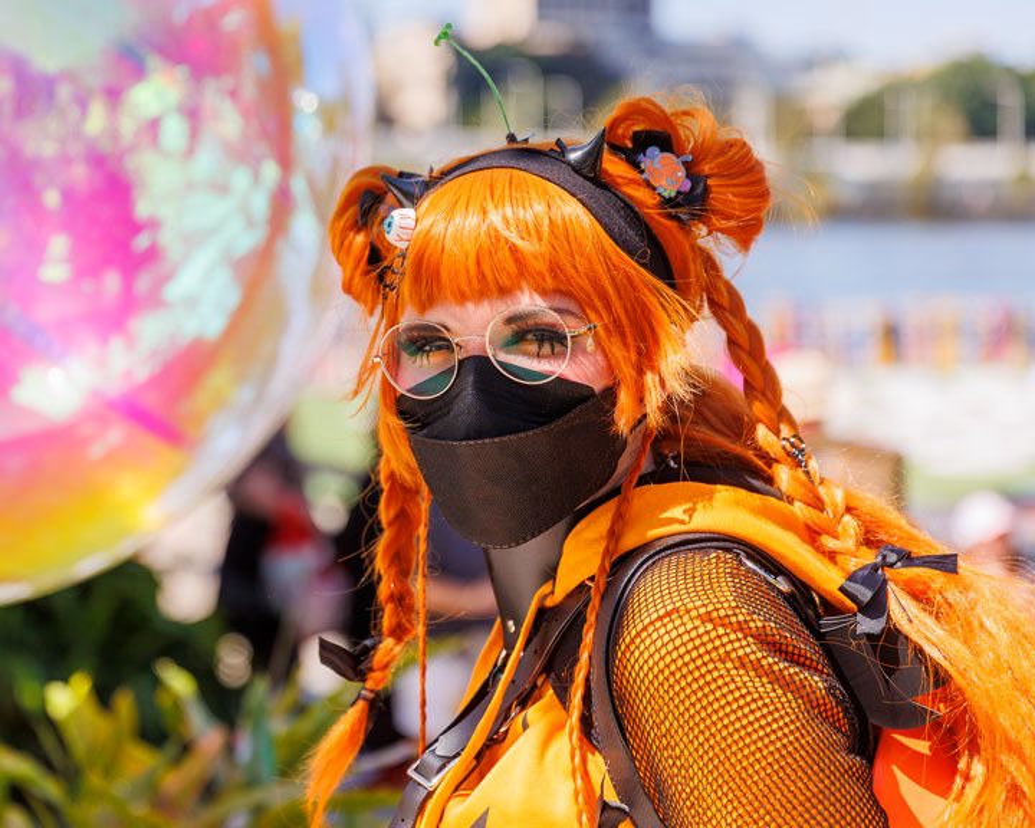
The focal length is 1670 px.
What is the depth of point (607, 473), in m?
1.05
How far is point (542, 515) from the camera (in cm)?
104.5
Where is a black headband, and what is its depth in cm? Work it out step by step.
Pixel: (585, 194)
Edges: (485, 154), (669, 263)
Size in pixels = √((669 - 485)² + (263 - 154)²) = 214 px
Real size ≈ 13.2 cm
Distance = focal length × real size / size in pixels = 1670 × 13.2 / 214 = 103.0 cm
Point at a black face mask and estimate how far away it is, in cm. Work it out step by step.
Pixel: (511, 452)
Edges: (413, 452), (623, 449)
Size in pixels = √((623 - 413)² + (452 - 449)²) = 210 px
Real size ≈ 13.0 cm
Distance = focal length × real size / size in pixels = 1670 × 13.0 / 210 = 103.4 cm
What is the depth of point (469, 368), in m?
1.03
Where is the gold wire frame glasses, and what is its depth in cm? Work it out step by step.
Pixel: (503, 339)
Edges: (374, 362), (592, 334)
Size in pixels = √((592 - 374)² + (362 - 334)²) = 220 px
Real size ≈ 13.5 cm
Distance = focal length × real size / size in pixels = 1670 × 13.5 / 220 = 102.5 cm
